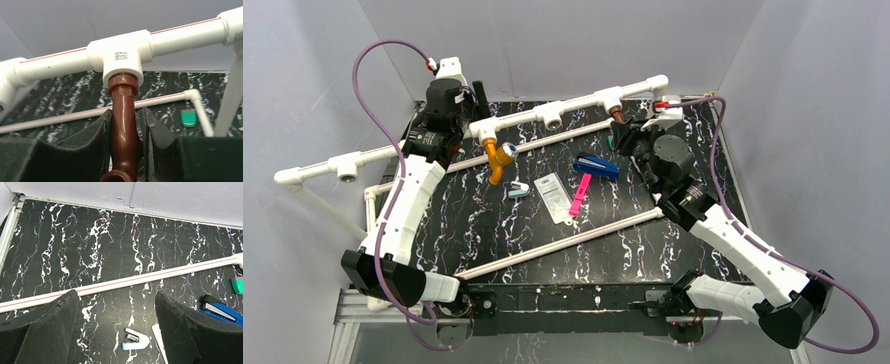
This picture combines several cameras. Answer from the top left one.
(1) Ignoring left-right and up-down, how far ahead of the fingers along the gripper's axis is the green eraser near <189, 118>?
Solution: The green eraser near <189, 118>: 17.7 centimeters.
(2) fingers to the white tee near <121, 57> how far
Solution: Around 5.0 centimeters to the white tee near <121, 57>.
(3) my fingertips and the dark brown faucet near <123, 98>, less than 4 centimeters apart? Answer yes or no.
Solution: yes
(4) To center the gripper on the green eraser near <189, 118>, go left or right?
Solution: Right.
